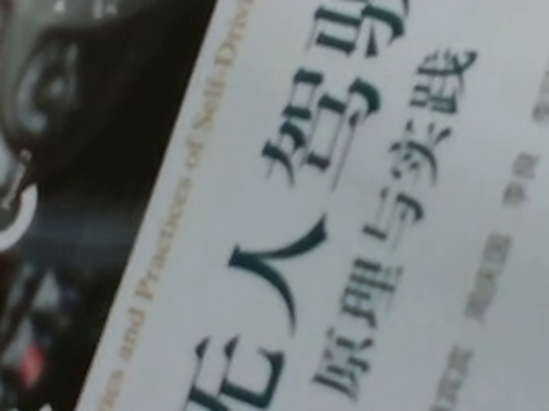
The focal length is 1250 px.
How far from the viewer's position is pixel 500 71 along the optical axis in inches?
5.65

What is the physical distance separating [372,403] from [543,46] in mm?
45

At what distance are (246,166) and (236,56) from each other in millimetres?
16

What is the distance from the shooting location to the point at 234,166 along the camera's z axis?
165 millimetres

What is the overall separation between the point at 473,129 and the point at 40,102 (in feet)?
0.257

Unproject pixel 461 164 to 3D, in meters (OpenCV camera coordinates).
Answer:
(0.021, -0.005, 0.144)

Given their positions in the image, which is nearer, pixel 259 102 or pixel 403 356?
pixel 403 356

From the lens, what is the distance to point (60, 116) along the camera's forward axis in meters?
0.192

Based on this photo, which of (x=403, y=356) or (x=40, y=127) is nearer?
(x=403, y=356)

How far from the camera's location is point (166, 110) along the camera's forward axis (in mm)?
177

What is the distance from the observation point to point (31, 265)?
185 millimetres

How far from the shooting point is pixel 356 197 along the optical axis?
15.1cm

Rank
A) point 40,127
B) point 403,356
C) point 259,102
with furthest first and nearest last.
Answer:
point 40,127
point 259,102
point 403,356

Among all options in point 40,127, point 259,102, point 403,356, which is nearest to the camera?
point 403,356

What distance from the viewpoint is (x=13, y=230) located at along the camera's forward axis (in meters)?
0.191

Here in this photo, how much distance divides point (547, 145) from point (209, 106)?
0.169 ft

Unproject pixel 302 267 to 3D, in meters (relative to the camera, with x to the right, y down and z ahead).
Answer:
(0.003, 0.008, 0.154)

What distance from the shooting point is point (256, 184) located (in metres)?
0.162

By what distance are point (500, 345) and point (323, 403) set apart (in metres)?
0.024

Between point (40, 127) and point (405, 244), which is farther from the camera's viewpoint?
point (40, 127)

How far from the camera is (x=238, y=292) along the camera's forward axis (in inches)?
6.25

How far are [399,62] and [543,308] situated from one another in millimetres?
37

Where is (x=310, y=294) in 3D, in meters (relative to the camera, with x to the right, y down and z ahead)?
(0.004, 0.011, 0.152)
